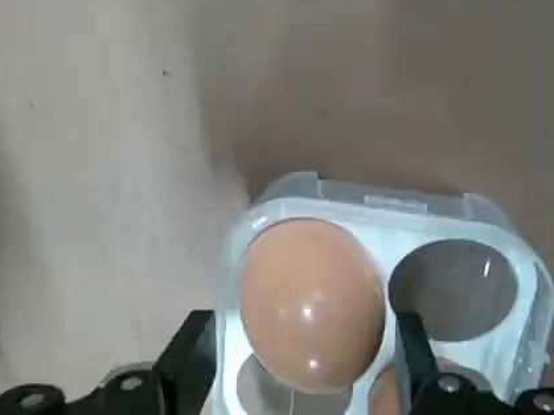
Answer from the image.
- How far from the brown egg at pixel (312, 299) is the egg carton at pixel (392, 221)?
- 3.5 cm
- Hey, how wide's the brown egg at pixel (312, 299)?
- 4.1 cm
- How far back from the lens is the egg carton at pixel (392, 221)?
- 15.6 cm
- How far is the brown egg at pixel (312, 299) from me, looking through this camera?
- 13.9 cm
